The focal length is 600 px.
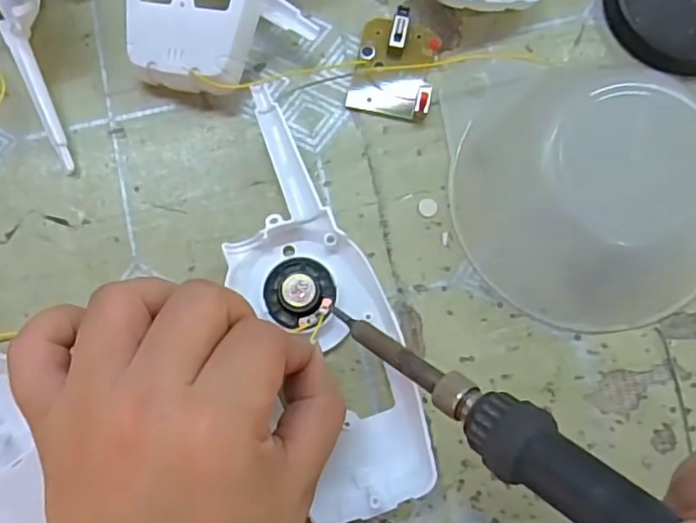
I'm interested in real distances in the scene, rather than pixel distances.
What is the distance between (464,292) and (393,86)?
0.09 meters

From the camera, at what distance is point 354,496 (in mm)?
223

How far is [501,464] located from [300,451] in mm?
60

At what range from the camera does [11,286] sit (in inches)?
9.36

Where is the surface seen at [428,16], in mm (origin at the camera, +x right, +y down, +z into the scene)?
(35, -106, 262)

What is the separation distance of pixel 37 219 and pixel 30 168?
2.3 cm

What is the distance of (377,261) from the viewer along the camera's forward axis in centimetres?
24.5

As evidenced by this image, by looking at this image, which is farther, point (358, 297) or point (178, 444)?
point (358, 297)

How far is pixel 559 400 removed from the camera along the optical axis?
0.24 metres

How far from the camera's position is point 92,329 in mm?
169

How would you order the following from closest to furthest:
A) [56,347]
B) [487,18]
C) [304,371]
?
[56,347]
[304,371]
[487,18]

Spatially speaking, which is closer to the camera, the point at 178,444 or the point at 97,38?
the point at 178,444

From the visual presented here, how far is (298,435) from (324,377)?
24mm

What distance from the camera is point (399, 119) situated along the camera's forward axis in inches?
10.05

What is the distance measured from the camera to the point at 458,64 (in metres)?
0.26

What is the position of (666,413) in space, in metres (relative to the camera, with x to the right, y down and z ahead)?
(0.121, 0.058, 0.239)

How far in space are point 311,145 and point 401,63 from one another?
0.05 m

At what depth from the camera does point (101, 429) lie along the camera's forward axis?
157 millimetres

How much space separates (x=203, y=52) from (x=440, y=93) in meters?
0.10

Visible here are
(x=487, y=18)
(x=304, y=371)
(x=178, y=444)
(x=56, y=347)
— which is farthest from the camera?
(x=487, y=18)

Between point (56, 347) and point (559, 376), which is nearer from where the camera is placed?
point (56, 347)

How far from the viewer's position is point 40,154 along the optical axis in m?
0.25

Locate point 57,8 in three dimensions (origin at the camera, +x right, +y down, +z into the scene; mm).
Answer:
(-130, -114, 258)
